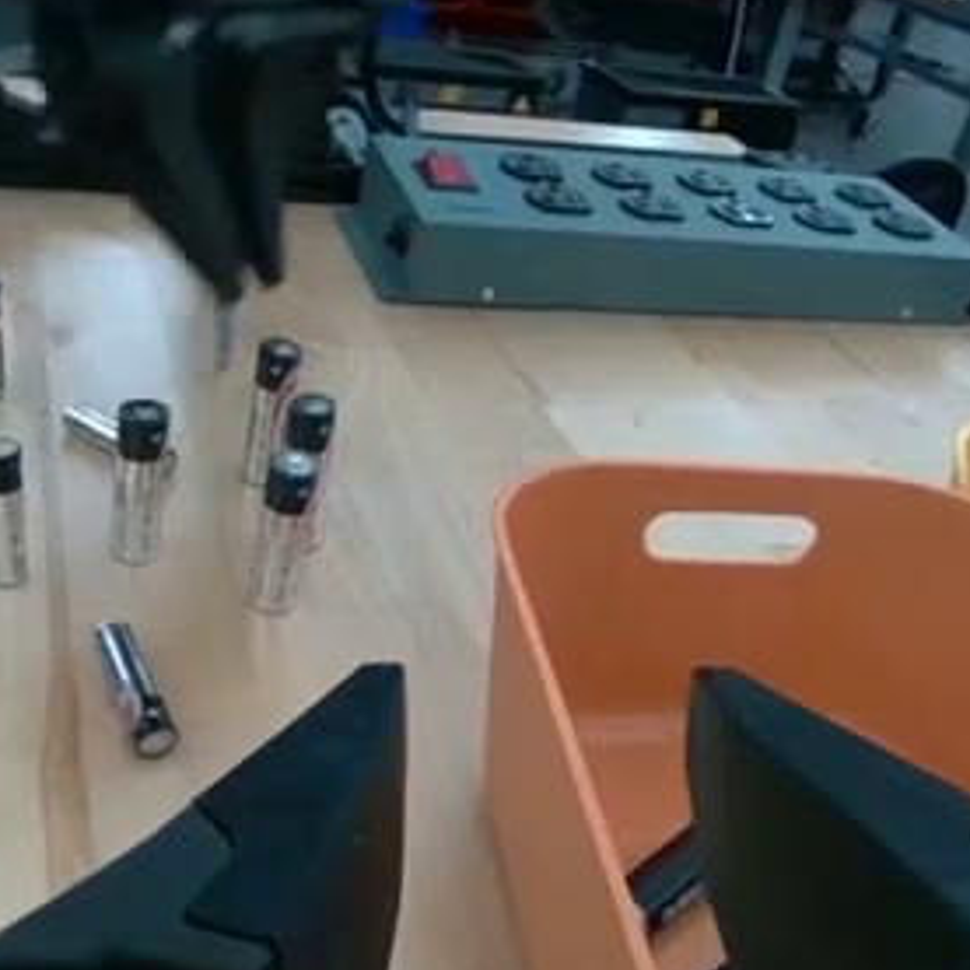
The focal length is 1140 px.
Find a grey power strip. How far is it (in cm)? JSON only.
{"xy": [488, 222], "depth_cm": 50.2}
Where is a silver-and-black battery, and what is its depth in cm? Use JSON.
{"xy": [292, 474], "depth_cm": 30.0}
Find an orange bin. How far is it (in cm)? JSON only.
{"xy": [870, 621], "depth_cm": 29.7}
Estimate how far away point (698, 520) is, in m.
0.295
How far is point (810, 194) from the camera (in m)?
0.613
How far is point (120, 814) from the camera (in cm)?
25.9
